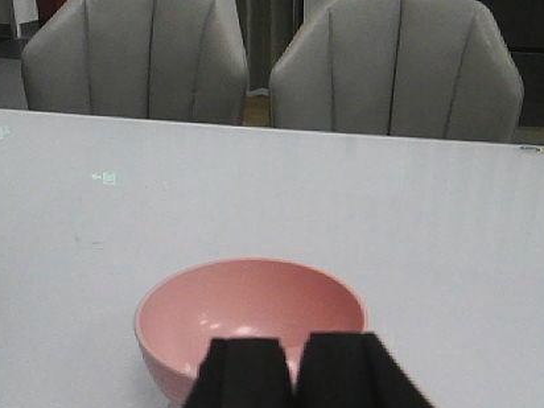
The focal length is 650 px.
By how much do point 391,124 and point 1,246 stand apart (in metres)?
0.898

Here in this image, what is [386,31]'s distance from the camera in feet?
4.226

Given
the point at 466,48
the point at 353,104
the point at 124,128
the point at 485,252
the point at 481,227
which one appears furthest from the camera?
the point at 353,104

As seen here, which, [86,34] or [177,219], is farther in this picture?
[86,34]

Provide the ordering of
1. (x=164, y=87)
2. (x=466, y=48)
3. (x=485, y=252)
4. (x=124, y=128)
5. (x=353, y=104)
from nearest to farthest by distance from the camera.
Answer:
(x=485, y=252) < (x=124, y=128) < (x=466, y=48) < (x=353, y=104) < (x=164, y=87)

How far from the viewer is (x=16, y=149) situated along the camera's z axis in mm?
818

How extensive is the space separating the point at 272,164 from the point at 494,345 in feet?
1.297

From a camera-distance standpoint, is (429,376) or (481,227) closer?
(429,376)

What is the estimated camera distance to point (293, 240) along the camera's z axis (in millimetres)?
599

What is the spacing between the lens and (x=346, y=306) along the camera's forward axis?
0.402 m

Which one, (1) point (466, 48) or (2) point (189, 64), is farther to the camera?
(2) point (189, 64)

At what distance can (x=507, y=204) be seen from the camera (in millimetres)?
687

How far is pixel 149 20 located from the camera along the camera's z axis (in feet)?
4.572

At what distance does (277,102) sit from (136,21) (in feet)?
1.266

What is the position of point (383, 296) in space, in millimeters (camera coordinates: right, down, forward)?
(88, 73, 510)

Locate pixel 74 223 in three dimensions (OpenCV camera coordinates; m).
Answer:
(-0.187, 0.019, 0.620)

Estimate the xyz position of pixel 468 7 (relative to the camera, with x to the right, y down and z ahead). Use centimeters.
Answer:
(37.3, -37.4, 124.0)

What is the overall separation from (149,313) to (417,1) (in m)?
1.056

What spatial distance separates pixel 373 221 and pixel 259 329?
0.244m

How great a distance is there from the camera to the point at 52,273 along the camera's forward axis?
53.0 centimetres

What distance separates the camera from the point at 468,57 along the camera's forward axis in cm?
121.5

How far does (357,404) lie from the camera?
9.4 cm

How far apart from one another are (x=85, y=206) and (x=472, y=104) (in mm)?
806
